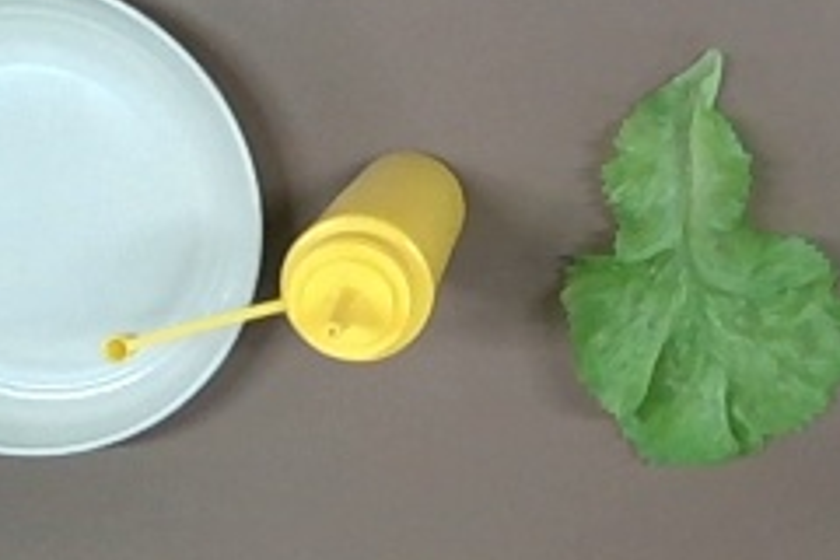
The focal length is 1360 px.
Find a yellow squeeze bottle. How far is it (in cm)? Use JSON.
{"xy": [365, 267], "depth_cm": 41.4}
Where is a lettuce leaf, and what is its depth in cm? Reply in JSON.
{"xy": [715, 327], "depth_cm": 55.5}
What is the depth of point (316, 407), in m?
0.581
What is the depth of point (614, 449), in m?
0.587
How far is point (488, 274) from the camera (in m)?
0.570
